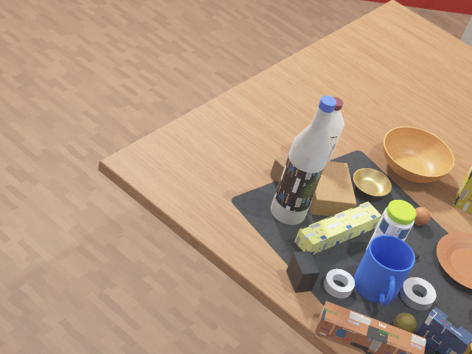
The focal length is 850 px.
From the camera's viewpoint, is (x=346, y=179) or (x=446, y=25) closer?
(x=346, y=179)

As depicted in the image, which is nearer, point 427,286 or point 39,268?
point 427,286

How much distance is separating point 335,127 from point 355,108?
11.98 inches

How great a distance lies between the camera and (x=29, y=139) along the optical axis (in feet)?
10.27

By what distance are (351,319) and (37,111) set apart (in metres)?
2.01

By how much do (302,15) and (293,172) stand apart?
8.603 feet

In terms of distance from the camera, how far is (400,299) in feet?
5.51

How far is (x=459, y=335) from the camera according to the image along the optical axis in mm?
1541

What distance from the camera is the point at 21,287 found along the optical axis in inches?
104.31

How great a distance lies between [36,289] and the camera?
265.5 centimetres

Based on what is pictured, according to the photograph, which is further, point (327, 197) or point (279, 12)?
point (279, 12)

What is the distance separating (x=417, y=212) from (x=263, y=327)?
1044mm

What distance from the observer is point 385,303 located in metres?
1.61

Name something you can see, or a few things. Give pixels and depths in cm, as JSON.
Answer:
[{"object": "box", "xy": [333, 191], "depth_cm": 179.9}, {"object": "bowl", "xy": [417, 154], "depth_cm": 201.3}]

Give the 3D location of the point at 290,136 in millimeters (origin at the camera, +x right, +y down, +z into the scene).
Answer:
(125, -93, 1974)

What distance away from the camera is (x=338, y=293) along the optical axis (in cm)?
163.8

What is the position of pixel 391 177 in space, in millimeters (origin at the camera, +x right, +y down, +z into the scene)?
(356, 1, 1947)

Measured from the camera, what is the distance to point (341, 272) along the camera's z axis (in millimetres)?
1671
